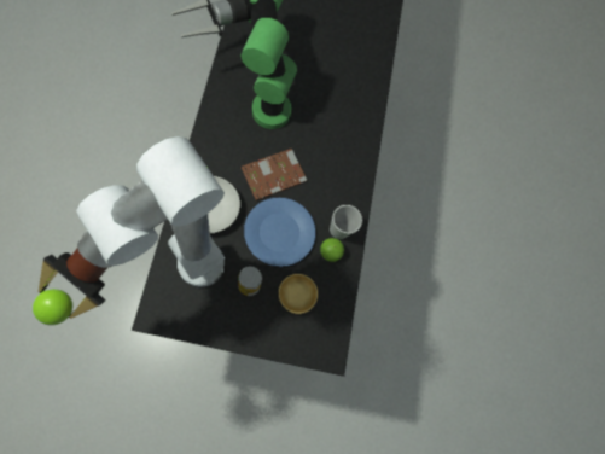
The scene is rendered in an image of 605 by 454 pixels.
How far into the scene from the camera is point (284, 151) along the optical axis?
1.40 metres

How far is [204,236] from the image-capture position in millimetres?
924

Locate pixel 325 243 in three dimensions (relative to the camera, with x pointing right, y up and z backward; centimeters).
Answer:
(6.5, -4.7, -128.5)

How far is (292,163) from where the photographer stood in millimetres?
1392

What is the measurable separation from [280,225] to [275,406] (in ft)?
3.34

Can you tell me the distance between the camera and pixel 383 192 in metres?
2.34

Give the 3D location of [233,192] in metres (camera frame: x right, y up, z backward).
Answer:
(-0.204, 0.102, -1.310)

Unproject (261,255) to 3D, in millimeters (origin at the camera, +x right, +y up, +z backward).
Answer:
(-120, -82, -1289)

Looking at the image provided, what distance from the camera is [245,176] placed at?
1.37 m

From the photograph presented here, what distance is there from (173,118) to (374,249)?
4.066ft

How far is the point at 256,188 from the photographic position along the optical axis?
1.35 meters

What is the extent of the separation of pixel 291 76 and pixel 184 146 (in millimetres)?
658

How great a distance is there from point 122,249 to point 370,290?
1590 mm

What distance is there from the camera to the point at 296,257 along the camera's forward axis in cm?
130.1

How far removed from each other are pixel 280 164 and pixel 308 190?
4.62 inches

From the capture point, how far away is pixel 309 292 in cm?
128.1

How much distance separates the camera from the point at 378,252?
88.15 inches

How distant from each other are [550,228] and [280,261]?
5.816ft
